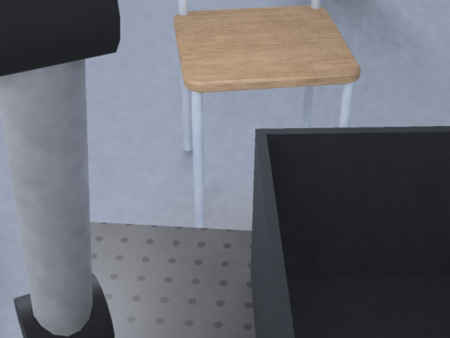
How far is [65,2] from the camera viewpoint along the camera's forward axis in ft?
1.280

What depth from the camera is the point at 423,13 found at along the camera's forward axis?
3.160 meters

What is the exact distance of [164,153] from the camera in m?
2.292

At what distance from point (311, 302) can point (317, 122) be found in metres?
1.609

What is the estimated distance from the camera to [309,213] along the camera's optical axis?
847 millimetres

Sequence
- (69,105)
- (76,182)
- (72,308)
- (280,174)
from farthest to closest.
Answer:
(280,174) → (72,308) → (76,182) → (69,105)

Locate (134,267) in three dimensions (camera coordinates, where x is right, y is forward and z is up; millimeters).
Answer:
(-116, 929, -125)

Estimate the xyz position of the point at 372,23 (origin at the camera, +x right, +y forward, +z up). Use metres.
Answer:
(0.623, 3.072, 0.614)

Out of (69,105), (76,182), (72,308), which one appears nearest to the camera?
(69,105)

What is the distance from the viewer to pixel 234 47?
1.877 meters

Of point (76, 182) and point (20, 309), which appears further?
point (20, 309)

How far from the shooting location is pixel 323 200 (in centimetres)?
83.6

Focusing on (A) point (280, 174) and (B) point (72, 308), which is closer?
(B) point (72, 308)

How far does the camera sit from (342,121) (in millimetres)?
1857

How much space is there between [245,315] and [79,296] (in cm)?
27.7

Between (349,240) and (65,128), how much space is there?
1.610ft

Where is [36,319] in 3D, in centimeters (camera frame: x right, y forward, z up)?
(-17.6, 67.8, -14.0)

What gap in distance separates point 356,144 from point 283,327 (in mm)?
291

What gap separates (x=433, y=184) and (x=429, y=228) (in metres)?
0.067

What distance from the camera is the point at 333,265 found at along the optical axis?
897 mm

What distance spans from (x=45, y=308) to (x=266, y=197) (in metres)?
0.226

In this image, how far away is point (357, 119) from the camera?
246.0 cm
